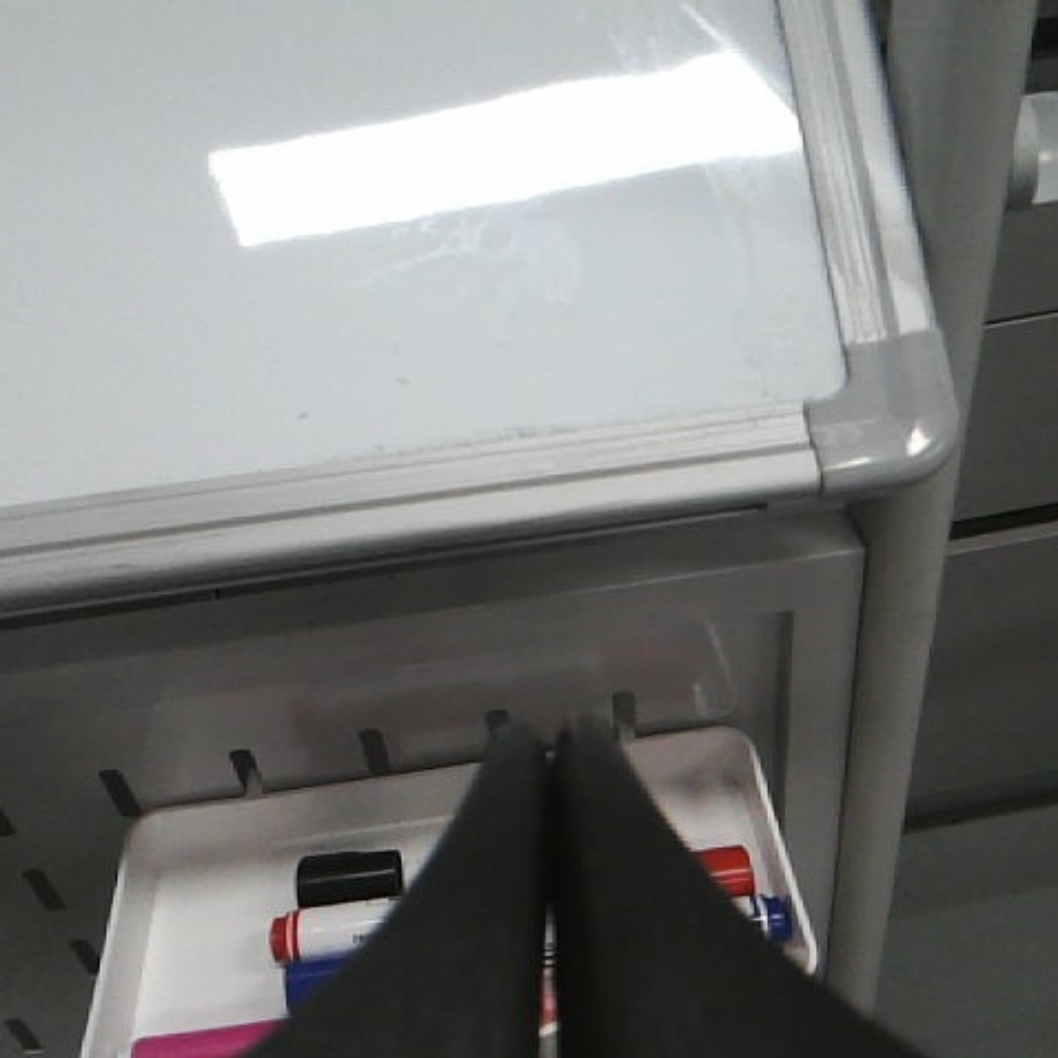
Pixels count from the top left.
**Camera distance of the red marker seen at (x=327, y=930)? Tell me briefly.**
Estimated at 326 millimeters.

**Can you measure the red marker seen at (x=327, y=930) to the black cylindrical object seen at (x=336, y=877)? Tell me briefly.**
Estimated: 18 millimeters.

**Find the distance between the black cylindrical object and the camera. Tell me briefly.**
Maybe 340 millimeters.

